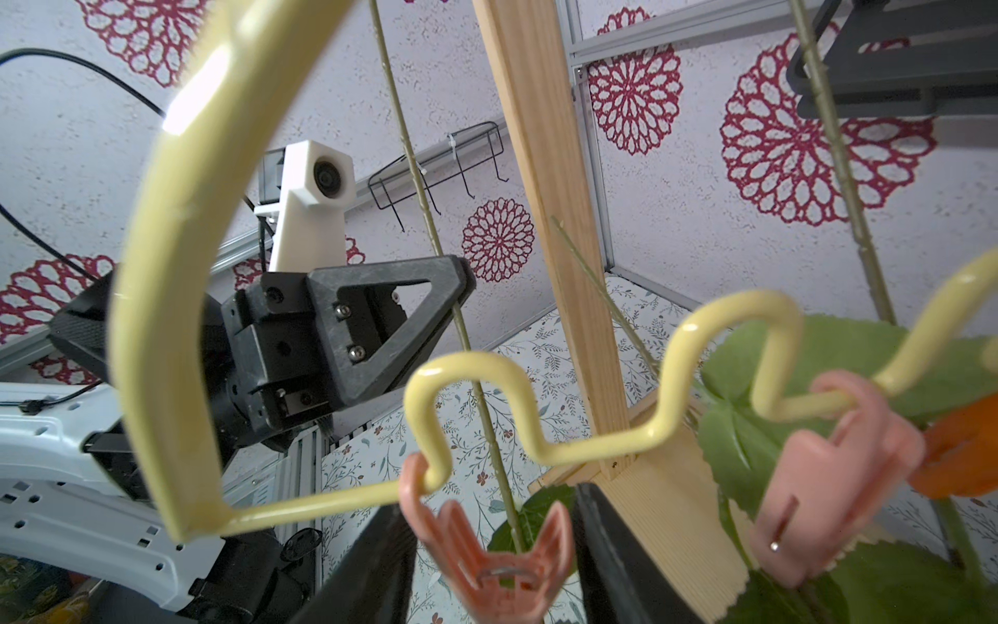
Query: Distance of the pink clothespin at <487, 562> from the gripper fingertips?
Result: 0.5 inches.
